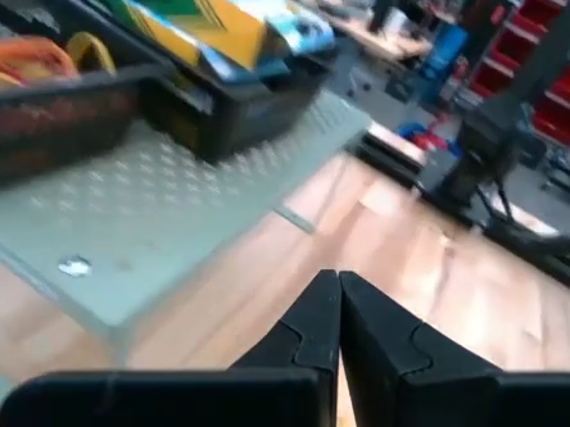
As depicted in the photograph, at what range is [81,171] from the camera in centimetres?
20.0

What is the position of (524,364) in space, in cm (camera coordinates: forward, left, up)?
(43.6, -26.1, -16.5)

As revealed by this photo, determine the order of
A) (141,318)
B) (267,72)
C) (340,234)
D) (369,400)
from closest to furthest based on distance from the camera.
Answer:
(369,400), (141,318), (267,72), (340,234)

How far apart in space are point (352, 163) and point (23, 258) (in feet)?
1.800

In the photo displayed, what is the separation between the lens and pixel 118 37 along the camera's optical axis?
0.205 meters

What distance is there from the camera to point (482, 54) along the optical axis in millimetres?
3456

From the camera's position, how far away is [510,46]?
11.508ft

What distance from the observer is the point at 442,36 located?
3.387 meters

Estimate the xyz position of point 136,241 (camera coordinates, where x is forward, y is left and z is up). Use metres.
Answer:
(0.179, 0.063, -0.012)

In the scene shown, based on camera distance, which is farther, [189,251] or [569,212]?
[569,212]

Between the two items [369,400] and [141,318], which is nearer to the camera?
[369,400]

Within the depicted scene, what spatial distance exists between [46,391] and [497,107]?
627 mm

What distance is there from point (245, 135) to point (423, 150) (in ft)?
1.957

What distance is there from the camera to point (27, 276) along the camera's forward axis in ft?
0.510

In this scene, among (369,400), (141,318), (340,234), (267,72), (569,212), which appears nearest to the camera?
(369,400)

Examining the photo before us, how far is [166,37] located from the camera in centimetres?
22.4

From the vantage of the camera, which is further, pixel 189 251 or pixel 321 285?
pixel 189 251

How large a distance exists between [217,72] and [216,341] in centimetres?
20.9

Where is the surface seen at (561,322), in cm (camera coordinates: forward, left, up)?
(52.6, -36.4, -14.4)

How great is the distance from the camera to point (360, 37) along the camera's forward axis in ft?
5.630

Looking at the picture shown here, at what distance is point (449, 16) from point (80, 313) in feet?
13.218

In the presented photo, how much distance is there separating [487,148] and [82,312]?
1.842 feet

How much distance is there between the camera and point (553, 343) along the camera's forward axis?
1.592 feet
